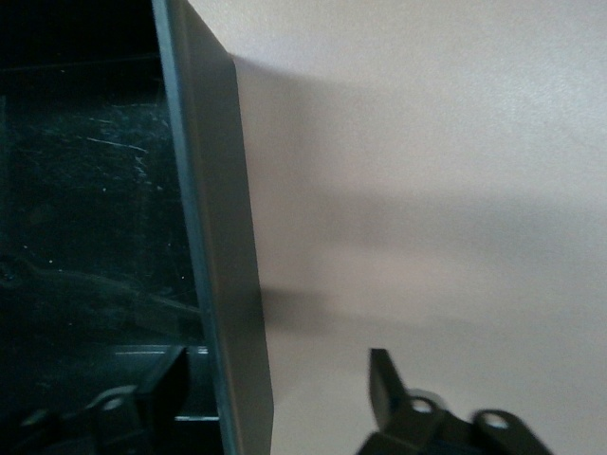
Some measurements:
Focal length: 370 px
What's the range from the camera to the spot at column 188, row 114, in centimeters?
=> 9.3 cm
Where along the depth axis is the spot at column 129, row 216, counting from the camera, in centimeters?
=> 19.6 cm
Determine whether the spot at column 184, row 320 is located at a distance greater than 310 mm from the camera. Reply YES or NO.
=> NO
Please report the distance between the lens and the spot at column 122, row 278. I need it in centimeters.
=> 20.5 cm
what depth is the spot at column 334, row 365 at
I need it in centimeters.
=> 22.2 cm
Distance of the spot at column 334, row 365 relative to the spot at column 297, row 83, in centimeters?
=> 16.1 cm
